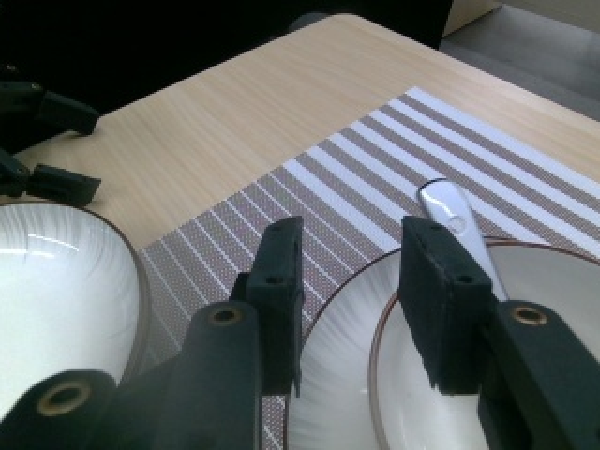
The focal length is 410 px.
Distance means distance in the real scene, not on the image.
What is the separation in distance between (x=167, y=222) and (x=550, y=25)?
6.662ft

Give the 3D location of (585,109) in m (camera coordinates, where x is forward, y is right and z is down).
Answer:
(1.330, 0.972, -0.393)

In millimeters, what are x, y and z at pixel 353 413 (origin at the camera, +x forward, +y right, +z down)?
(186, 25, 87)

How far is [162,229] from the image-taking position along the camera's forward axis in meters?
0.278

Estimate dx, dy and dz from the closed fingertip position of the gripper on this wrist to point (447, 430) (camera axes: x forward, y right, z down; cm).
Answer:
(5.3, 4.7, 7.9)

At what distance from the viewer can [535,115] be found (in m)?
0.320

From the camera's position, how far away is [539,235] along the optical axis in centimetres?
24.6

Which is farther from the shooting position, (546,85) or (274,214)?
(546,85)

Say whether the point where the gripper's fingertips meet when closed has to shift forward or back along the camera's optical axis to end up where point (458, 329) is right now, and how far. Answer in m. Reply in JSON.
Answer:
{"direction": "back", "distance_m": 0.039}

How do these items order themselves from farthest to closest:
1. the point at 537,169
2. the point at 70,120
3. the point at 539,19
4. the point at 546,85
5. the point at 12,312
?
1. the point at 539,19
2. the point at 546,85
3. the point at 70,120
4. the point at 537,169
5. the point at 12,312

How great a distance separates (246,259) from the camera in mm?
255

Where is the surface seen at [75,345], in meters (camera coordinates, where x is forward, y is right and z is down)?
(0.215, -0.116, 0.063)

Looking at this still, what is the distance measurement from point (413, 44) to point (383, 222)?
0.240 metres

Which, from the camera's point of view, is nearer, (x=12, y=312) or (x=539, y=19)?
(x=12, y=312)

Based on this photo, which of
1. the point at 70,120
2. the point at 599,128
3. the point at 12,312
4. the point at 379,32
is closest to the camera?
the point at 12,312

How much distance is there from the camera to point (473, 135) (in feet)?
1.016

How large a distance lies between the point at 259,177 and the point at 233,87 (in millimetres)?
128

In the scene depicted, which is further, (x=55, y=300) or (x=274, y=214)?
(x=274, y=214)

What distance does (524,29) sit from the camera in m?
1.700

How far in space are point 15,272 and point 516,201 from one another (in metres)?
0.315

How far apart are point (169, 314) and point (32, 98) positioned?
216mm

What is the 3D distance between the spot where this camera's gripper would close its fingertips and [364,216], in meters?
0.160

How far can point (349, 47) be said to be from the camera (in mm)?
412

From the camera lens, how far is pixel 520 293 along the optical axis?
157 millimetres

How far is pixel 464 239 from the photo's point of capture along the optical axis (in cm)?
15.0

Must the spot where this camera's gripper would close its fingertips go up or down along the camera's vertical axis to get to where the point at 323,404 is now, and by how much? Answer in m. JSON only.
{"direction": "down", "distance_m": 0.072}

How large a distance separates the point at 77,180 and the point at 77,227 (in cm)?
5.3
